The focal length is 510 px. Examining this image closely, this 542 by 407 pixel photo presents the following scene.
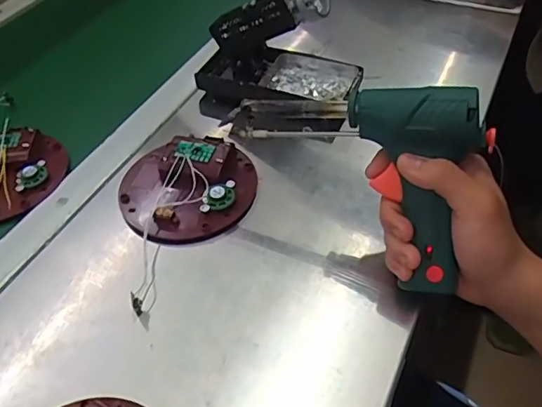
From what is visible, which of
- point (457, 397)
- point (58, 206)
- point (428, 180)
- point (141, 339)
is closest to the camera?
point (428, 180)

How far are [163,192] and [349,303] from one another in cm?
19.6

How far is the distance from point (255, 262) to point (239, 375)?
9.3cm

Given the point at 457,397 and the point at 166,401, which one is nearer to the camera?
the point at 166,401

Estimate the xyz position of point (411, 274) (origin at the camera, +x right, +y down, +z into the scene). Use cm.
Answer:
(9.8, 5.0, 35.5)

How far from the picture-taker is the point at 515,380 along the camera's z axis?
76.7 cm

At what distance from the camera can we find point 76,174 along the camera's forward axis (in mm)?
489

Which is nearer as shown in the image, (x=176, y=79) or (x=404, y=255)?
(x=404, y=255)

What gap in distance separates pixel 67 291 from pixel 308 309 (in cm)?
18.8

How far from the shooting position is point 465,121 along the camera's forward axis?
32.5 cm

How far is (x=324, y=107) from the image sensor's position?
37.1 cm

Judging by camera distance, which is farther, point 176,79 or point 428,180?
point 176,79

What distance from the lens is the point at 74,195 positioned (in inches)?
18.45

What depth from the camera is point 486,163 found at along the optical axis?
36.1cm

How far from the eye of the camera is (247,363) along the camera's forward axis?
0.348 meters

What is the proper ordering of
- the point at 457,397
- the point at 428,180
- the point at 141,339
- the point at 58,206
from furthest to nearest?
the point at 457,397, the point at 58,206, the point at 141,339, the point at 428,180

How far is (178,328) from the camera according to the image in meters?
0.372

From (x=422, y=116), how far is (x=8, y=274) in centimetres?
34.3

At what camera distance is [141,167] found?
0.482 meters

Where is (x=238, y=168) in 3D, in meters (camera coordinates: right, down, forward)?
(-0.030, -0.033, 0.469)

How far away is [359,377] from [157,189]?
24.3 cm

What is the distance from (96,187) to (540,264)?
1.225ft

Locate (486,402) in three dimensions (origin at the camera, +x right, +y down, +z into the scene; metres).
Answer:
(0.333, 0.308, 0.788)
